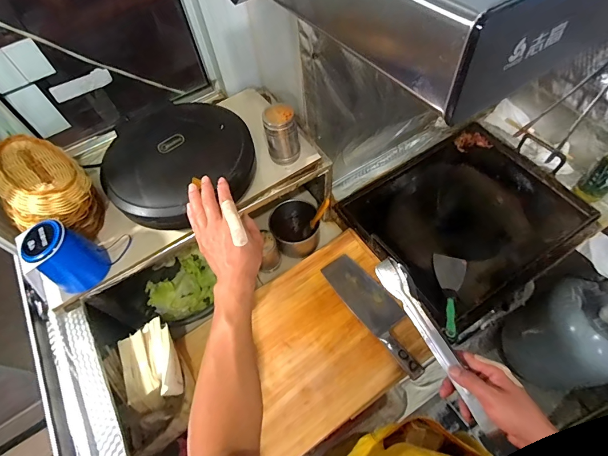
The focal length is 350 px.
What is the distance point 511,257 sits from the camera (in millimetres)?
880

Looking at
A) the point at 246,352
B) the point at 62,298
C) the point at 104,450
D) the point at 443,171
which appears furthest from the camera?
the point at 443,171

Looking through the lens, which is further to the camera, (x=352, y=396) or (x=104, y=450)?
(x=352, y=396)

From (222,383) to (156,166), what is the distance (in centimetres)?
41.2

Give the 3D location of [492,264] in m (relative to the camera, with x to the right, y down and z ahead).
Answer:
(0.449, 0.088, 0.845)

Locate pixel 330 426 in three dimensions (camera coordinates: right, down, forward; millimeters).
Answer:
(53, 400, 714)

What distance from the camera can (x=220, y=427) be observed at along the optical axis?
16.40 inches

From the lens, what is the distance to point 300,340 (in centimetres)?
78.6

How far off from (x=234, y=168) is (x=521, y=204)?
78.2 centimetres

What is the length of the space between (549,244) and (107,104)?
112.4 centimetres

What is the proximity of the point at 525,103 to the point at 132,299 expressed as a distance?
3.917 ft

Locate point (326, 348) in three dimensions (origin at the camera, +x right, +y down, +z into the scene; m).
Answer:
(0.048, 0.265, 0.780)

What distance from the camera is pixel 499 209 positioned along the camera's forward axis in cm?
94.1

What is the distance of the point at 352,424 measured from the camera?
98.1 centimetres

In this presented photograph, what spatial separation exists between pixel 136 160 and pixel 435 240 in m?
0.73

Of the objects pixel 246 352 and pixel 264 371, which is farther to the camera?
pixel 264 371

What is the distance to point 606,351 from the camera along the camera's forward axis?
1.05 meters

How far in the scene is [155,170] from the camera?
25.64 inches

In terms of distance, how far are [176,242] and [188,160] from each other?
16.0 centimetres

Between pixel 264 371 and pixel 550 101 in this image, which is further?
pixel 550 101

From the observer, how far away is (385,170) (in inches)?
41.22

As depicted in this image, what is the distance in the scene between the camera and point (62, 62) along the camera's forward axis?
0.71m

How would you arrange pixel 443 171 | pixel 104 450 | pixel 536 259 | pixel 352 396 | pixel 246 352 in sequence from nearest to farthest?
pixel 246 352, pixel 104 450, pixel 352 396, pixel 536 259, pixel 443 171
